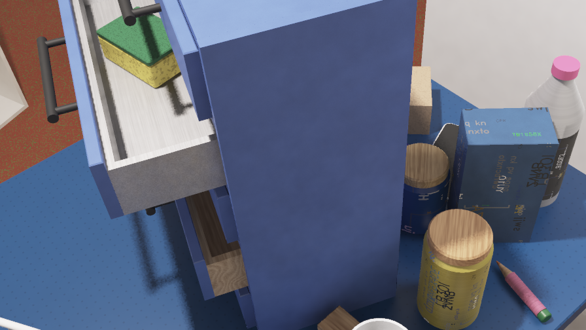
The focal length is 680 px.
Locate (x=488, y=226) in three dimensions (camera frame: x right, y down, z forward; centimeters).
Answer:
(20.9, 6.5, 73.1)

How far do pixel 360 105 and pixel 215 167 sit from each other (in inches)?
5.58

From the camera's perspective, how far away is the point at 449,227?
2.408 feet

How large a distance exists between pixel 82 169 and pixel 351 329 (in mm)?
498

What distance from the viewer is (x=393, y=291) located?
2.753 feet

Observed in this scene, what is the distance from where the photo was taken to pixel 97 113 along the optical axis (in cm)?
62.8

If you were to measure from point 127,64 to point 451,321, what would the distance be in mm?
467

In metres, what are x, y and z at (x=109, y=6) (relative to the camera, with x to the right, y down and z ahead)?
(-0.228, -0.197, 0.851)

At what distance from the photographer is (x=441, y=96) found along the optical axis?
1093 millimetres

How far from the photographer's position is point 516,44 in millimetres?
1369

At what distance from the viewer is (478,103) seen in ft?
5.081

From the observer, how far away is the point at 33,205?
0.994 meters

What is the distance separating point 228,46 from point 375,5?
0.118 metres

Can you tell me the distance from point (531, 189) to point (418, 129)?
25.1 cm

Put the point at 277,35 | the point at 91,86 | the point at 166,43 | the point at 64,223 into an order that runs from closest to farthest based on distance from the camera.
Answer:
the point at 277,35, the point at 91,86, the point at 166,43, the point at 64,223

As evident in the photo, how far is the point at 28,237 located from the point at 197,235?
0.343 m

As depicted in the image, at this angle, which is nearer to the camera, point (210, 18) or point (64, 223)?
point (210, 18)

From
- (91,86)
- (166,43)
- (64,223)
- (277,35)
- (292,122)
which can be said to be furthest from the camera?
(64,223)

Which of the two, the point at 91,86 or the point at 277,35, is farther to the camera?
the point at 91,86

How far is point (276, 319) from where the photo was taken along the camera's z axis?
2.606ft

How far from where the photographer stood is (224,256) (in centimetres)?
71.7

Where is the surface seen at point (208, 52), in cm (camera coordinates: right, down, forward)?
(-6.2, -8.4, 50.6)
